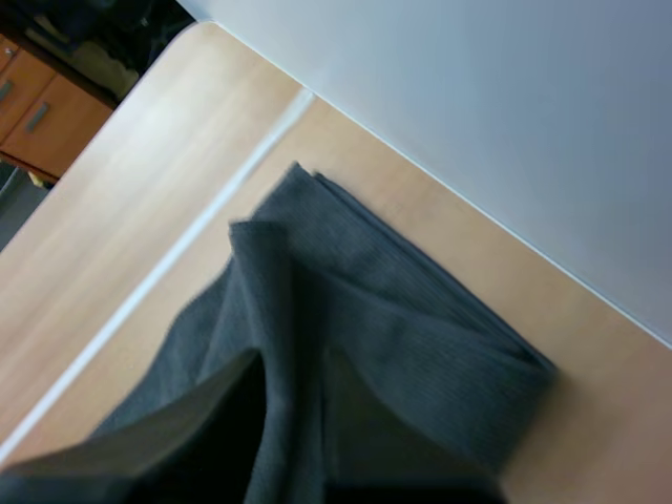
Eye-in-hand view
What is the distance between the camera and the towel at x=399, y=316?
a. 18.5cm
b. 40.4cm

a. 18.5cm

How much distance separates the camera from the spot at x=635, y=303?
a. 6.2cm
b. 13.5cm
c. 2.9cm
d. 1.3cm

b. 13.5cm

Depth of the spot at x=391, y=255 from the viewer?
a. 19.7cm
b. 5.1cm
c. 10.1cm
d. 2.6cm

a. 19.7cm

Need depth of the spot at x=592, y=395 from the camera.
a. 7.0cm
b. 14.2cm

b. 14.2cm

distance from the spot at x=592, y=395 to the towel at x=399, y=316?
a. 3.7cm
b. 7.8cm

b. 7.8cm

